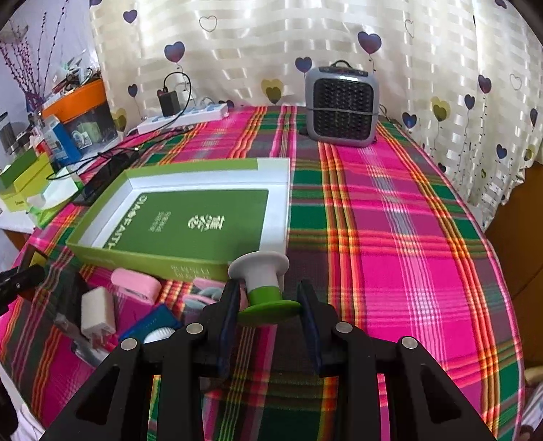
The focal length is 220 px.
which one closer to camera, the plaid table at <394, 241> or the grey heater at <342, 107>?
A. the grey heater
B. the plaid table
B
What depth does the camera see the pink case at <136, 282> at?
A. 15 centimeters
B. 5 centimeters
C. 3 centimeters
D. 9 centimeters
A
Report the depth value at the white charger at <96, 311>.
A. 13 centimeters
B. 8 centimeters
C. 5 centimeters
D. 20 centimeters
A
Could you estimate how much farther pixel <215, 104> is from the camera than the green-and-white spool at <264, 287>?
A. 68 centimeters
B. 101 centimeters
C. 151 centimeters
D. 45 centimeters
D
Compared with pixel <143, 147>, is pixel <312, 129> closer to the camera?
A. No
B. Yes
B
